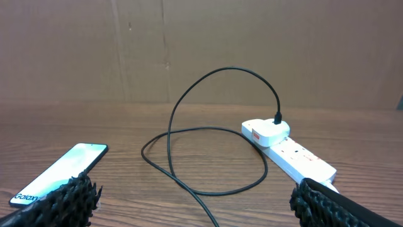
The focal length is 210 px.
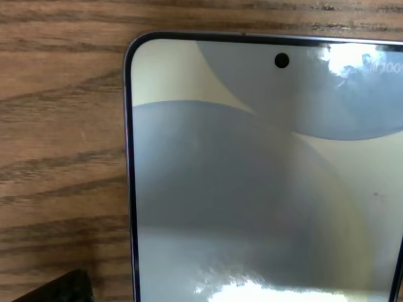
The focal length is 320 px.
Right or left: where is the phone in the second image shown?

right

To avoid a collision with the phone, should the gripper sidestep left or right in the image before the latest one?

right

